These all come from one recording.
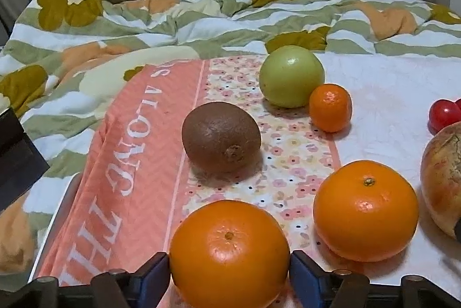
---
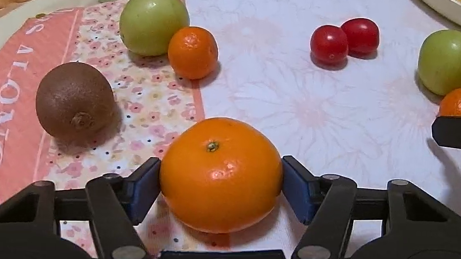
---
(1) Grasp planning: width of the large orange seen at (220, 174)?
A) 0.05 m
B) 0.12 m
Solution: A
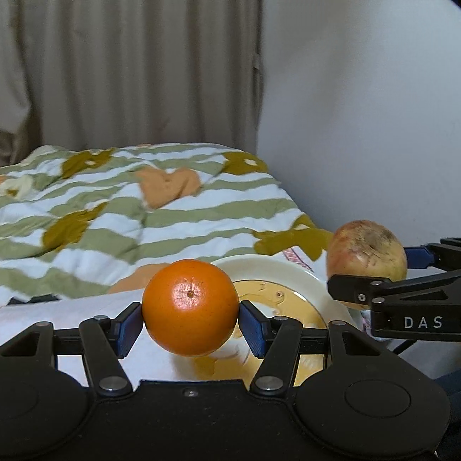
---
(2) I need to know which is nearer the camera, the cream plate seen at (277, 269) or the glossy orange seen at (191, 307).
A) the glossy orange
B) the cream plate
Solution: A
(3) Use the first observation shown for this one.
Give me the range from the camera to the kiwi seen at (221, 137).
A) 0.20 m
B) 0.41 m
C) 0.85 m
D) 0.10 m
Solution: A
